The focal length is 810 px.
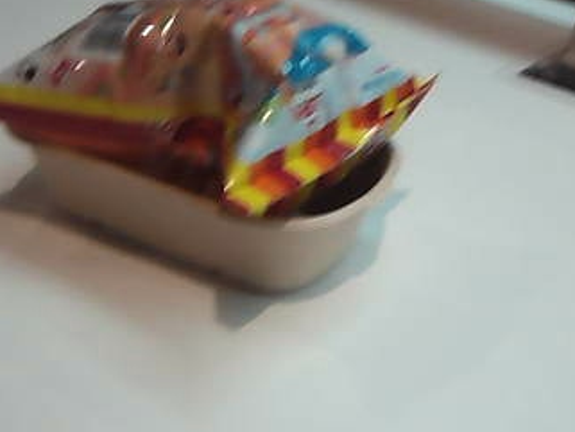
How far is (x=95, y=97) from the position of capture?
1.171 feet

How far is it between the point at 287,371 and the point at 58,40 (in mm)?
179

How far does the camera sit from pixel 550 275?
1.288 feet

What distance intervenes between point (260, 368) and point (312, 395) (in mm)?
26

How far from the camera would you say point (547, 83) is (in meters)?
0.603

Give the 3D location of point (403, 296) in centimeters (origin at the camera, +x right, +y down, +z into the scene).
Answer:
(5.4, 3.8, 37.5)

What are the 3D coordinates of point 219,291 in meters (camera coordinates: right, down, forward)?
(-0.031, 0.034, 0.373)

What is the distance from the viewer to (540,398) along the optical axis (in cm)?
31.9

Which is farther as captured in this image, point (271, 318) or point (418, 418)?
point (271, 318)

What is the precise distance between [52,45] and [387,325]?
191mm

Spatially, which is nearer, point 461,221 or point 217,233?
point 217,233

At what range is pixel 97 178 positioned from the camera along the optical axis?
1.231ft

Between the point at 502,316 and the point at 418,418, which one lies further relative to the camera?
the point at 502,316

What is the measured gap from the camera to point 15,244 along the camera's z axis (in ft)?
1.310

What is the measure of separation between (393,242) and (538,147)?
15.6 cm

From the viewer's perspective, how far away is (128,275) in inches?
15.01

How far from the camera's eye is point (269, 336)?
1.143 feet

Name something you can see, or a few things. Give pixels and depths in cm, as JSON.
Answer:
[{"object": "bag", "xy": [205, 85], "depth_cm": 34.8}, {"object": "box", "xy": [231, 237], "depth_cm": 35.0}]
